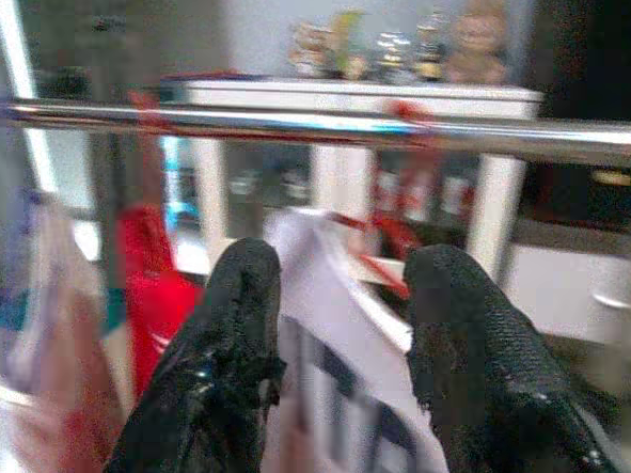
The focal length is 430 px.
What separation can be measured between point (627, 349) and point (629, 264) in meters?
0.21

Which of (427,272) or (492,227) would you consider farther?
(492,227)

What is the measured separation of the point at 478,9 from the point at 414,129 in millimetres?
950

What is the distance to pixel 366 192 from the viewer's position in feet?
3.07

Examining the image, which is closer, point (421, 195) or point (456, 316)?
point (456, 316)

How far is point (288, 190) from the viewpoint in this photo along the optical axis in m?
1.03

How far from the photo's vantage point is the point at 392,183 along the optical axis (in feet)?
3.06

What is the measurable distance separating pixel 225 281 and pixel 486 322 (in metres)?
0.04

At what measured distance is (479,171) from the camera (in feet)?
2.82

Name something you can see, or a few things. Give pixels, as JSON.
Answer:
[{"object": "rail", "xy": [399, 130]}]

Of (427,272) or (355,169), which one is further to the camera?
(355,169)

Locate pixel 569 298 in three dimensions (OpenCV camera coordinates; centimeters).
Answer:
(52.2, 12.7, 89.5)

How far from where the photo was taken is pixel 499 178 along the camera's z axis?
2.743 ft

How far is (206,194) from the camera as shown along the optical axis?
1.01m

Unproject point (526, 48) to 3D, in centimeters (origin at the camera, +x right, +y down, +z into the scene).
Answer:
(47.8, -42.5, 97.9)

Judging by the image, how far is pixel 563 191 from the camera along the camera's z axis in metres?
0.85

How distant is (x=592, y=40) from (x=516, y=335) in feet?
3.31

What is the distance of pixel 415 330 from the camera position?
90 mm
